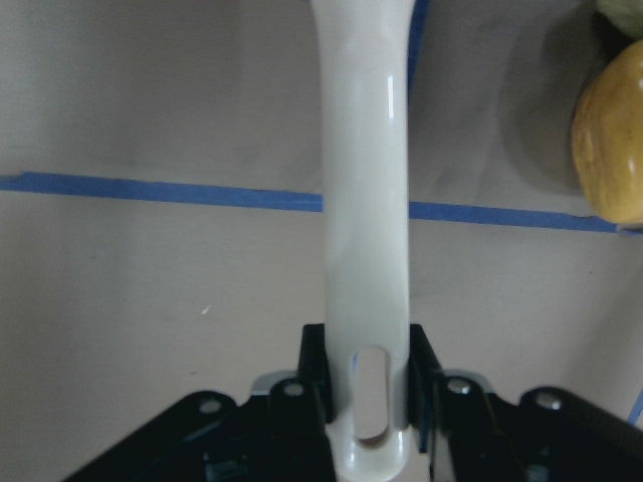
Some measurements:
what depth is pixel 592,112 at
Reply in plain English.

That's 0.226 m.

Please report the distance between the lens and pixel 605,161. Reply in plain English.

Close to 0.225 m.

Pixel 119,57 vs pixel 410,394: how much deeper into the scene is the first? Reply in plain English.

Estimated 0.069 m.

